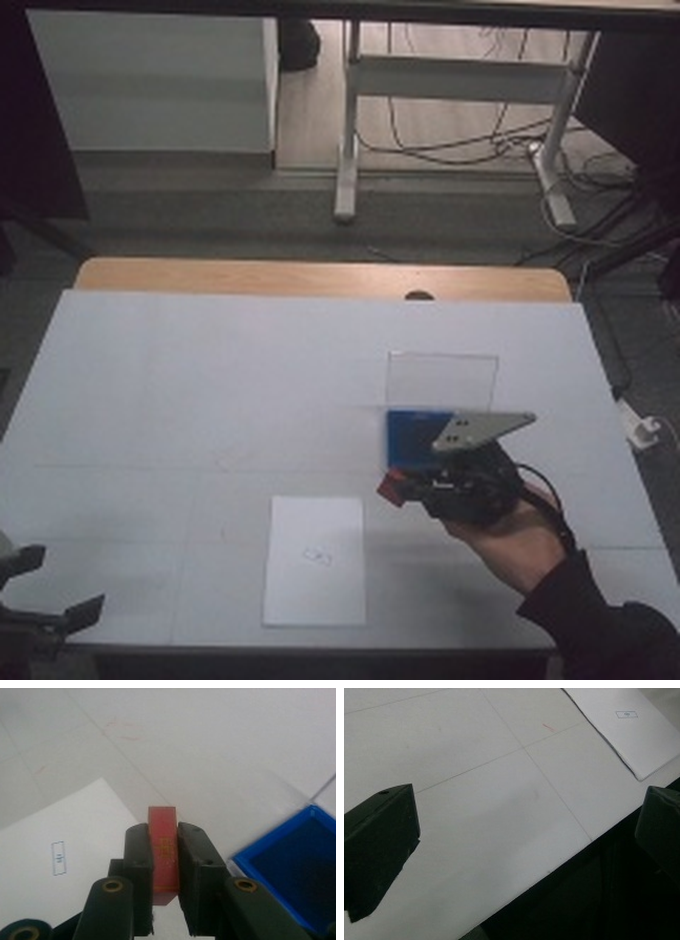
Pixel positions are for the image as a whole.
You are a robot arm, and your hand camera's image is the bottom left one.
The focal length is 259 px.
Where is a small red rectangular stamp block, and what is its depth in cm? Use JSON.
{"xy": [163, 858], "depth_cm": 9.4}
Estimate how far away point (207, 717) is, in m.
0.29
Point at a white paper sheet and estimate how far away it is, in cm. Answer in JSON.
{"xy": [36, 866], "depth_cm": 21.0}
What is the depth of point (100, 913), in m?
0.06
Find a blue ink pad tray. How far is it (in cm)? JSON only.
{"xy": [322, 876], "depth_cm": 17.1}
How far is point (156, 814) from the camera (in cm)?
10.9
